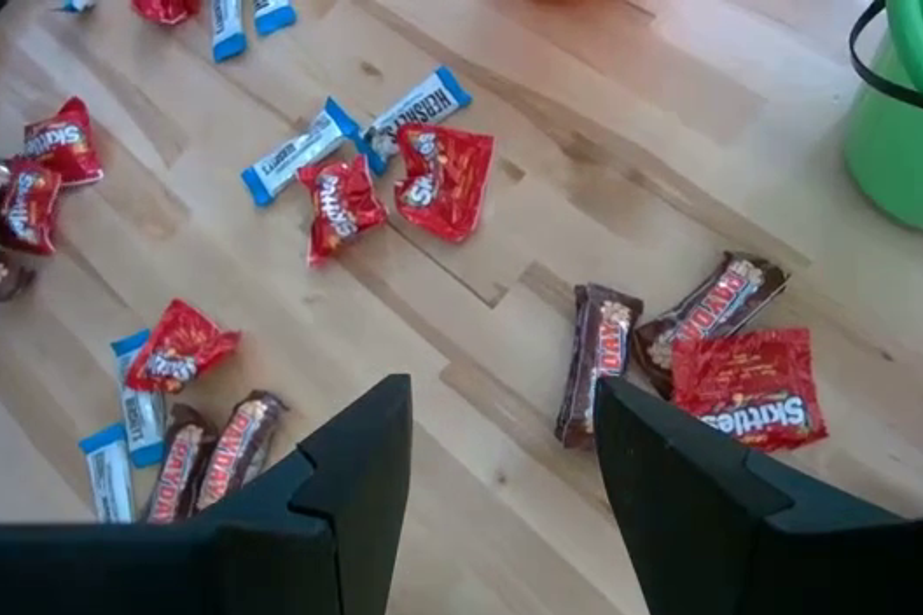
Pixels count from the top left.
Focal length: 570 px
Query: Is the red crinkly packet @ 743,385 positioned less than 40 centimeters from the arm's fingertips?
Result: Yes
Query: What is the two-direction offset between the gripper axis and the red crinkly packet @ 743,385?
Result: Right by 14.8 centimeters / down by 9.7 centimeters
